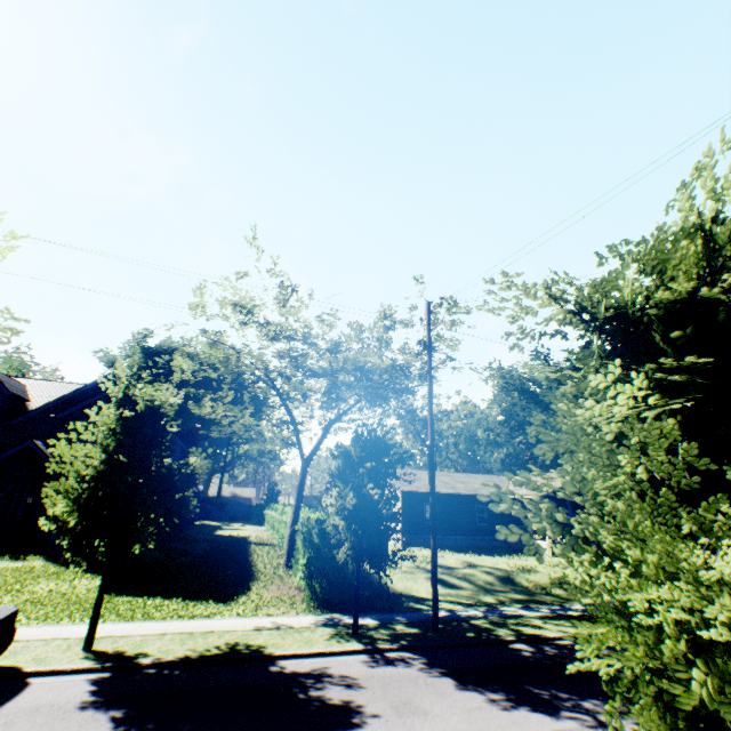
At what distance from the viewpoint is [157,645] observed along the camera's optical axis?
9633 mm

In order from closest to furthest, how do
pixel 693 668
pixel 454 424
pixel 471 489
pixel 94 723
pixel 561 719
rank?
pixel 693 668 < pixel 94 723 < pixel 561 719 < pixel 471 489 < pixel 454 424

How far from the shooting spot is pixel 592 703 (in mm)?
7844

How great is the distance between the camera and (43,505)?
61.4 ft

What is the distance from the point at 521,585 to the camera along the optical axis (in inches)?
741

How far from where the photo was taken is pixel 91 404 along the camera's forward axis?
20797 millimetres

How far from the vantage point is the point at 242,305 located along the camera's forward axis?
47.7 ft

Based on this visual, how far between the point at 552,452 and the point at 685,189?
2.48m

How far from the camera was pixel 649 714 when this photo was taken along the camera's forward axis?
7.32 ft

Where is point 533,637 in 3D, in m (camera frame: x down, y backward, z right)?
(8.59, -11.53, 5.32)

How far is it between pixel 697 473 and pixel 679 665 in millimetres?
1206

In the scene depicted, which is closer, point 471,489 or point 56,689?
point 56,689

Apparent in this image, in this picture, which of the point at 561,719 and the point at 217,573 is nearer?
the point at 561,719

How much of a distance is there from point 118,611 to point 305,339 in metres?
12.4

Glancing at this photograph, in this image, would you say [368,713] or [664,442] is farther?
[368,713]

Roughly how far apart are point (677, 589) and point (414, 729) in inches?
279

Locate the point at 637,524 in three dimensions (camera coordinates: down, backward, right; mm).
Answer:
(942, -2160, 1610)

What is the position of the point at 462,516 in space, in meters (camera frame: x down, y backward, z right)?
(13.17, -31.81, 8.40)

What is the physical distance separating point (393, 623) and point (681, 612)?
1269 centimetres

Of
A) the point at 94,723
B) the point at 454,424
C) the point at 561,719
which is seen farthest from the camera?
the point at 454,424

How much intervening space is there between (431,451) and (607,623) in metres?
11.2

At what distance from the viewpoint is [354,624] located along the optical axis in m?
11.1

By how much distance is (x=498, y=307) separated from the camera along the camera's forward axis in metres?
3.66
